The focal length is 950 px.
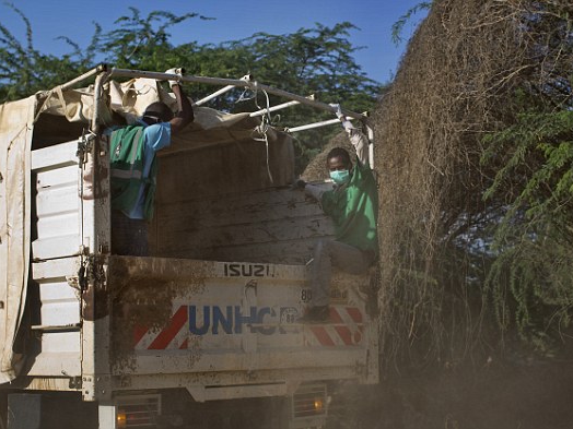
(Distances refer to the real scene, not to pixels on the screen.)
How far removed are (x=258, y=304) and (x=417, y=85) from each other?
2759 mm

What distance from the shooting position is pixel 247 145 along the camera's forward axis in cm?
705

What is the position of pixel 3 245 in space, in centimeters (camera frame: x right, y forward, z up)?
(-163, 548, -18)

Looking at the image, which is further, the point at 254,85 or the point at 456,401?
the point at 456,401

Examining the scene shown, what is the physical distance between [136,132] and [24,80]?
20.9 feet

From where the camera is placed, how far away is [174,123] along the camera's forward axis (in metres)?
5.56

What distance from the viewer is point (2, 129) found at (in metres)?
5.65

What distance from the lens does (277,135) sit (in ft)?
22.5

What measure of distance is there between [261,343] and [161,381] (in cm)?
79

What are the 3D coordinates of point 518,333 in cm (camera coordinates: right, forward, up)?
(231, 947, -119)

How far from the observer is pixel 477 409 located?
29.0 ft

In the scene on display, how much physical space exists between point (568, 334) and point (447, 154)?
9.87 ft

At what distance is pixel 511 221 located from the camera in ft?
25.0

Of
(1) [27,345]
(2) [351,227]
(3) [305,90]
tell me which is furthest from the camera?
(3) [305,90]

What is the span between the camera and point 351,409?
8517 millimetres

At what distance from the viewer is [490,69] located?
7132 millimetres

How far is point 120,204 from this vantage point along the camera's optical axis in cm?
542

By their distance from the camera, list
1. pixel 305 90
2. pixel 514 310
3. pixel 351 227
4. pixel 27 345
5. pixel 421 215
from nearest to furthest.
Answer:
1. pixel 27 345
2. pixel 351 227
3. pixel 421 215
4. pixel 514 310
5. pixel 305 90

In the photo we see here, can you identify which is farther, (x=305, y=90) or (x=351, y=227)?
(x=305, y=90)

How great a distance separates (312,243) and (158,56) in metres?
5.35

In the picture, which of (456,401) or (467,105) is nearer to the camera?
(467,105)

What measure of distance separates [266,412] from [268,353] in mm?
477

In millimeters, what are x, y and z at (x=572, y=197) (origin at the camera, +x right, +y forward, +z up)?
(1989, 6614, 122)
